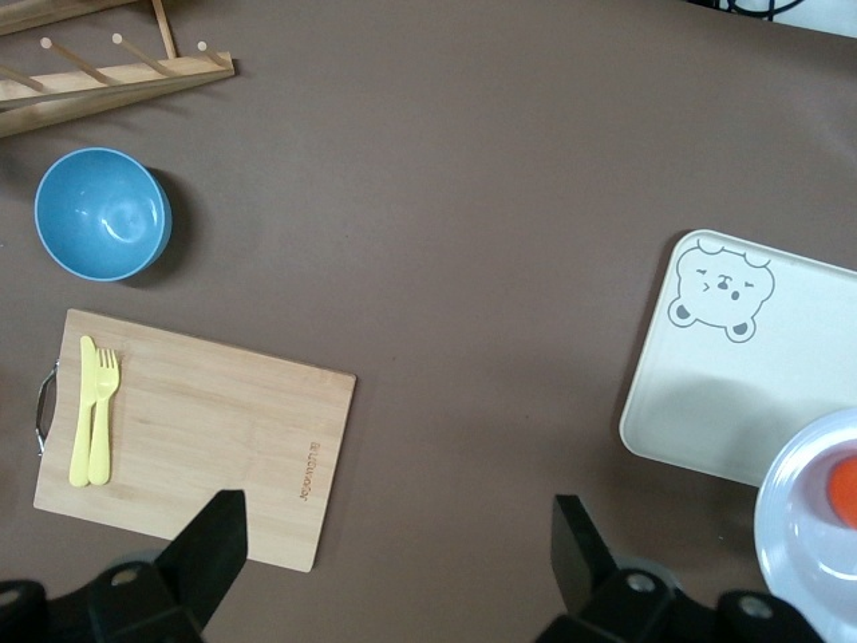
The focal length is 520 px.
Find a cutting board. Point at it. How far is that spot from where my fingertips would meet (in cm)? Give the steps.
Where the fingertips would meet: pixel (400, 523), depth ~ 16.4 cm
Cutting board: pixel (209, 418), depth ~ 58.7 cm
Forward = object depth - fingertip depth = 58.7 - 16.4 = 42.3 cm
Right of the fingertips ~ -24.3 cm
Down from the fingertips ~ 4.1 cm
Total distance = sqrt(forward**2 + right**2 + down**2) = sqrt(42.3**2 + (-24.3)**2 + 4.1**2) = 49.0 cm
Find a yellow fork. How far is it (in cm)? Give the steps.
Pixel: (109, 367)
Edges: (99, 484), (109, 349)
Apparent size = sqrt((109 - 99)**2 + (484 - 349)**2) = 135 px
Actual size ~ 15.6 cm
Depth = focal length * actual size / apparent size = 520 * 15.6 / 135 = 60.1 cm
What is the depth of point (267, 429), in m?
0.588
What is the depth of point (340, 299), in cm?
58.8
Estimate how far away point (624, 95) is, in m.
0.572
